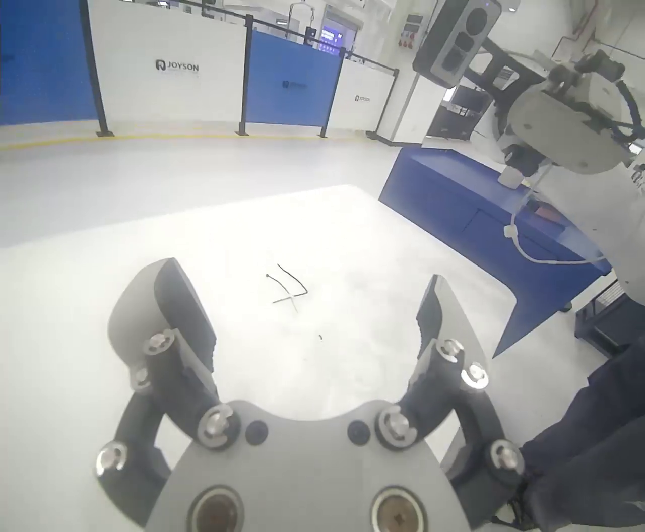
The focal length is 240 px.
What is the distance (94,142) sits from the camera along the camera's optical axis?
2.052 meters

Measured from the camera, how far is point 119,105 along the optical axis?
215.0 centimetres

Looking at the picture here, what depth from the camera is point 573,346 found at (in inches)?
60.11

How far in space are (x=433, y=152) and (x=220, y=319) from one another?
0.986 m

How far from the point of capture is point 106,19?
1691 millimetres

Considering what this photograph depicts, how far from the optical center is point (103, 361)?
0.269 m

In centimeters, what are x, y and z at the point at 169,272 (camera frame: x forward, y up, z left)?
(9.6, -0.3, 5.8)

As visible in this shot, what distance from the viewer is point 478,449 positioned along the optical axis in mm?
65

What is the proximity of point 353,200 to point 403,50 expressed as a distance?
183.25 inches

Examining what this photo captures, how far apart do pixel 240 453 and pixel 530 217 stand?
2.851 feet

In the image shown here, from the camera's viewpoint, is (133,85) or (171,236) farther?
(133,85)

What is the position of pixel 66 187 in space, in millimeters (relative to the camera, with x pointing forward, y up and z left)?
(1531, 536, 1683)

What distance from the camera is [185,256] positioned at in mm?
420

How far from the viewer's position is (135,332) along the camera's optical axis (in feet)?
0.246

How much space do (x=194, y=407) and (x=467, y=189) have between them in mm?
817

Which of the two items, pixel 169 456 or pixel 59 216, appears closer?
pixel 169 456

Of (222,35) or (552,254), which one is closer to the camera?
(552,254)

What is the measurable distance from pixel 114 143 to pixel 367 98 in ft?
11.973

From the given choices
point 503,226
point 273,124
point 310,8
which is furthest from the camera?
point 310,8

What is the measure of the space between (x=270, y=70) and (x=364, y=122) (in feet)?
6.612

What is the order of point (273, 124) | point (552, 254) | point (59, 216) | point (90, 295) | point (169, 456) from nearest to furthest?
1. point (169, 456)
2. point (90, 295)
3. point (552, 254)
4. point (59, 216)
5. point (273, 124)

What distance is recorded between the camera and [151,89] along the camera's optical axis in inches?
88.19

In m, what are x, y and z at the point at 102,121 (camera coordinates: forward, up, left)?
(2.121, 1.363, 1.995)
